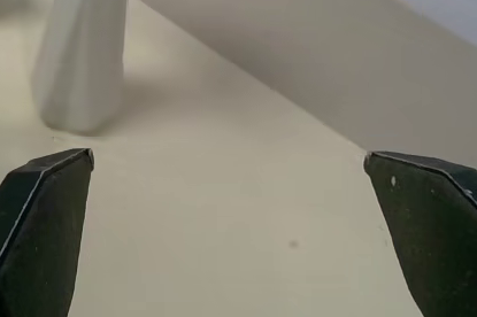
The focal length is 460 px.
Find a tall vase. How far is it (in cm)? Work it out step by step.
Pixel: (79, 69)
Edges: (44, 37), (122, 53)
Span in pixels = √((122 − 44)² + (53 − 37)²) = 80 px
Real span ≈ 6.0 cm
Distance from the camera = focal length × real span ÷ span in pixels = 460 × 6.0 ÷ 80 = 34.5 cm
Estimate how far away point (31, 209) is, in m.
0.069
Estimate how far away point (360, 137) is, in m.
0.515
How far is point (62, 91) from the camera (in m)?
0.365
